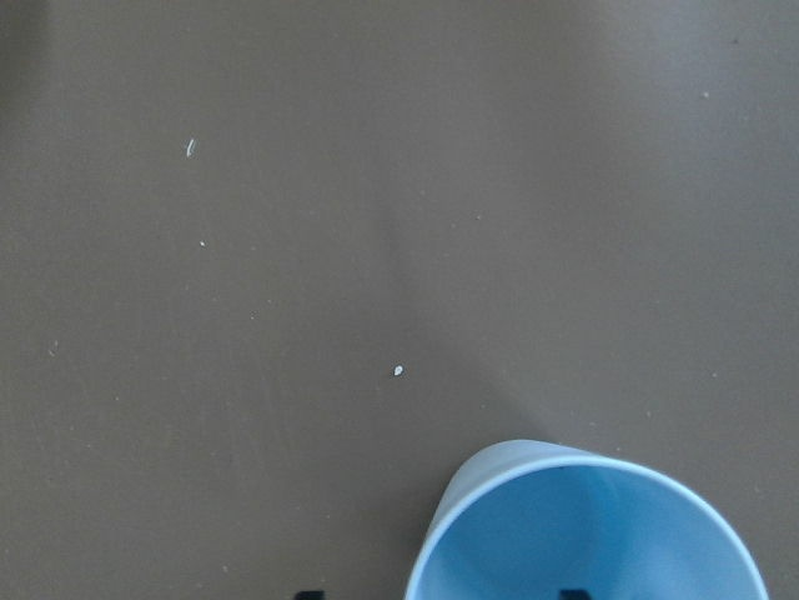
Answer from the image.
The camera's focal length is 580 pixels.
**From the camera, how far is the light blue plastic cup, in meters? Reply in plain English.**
Roughly 0.201 m from the viewpoint.

